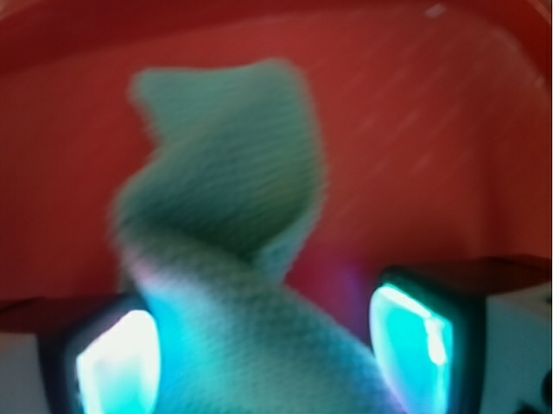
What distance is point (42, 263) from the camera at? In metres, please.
0.087
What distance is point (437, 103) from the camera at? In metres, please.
0.088
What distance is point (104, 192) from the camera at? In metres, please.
0.088
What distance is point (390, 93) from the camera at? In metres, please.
0.088
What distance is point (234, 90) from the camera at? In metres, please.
0.086
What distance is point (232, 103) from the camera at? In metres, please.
0.085
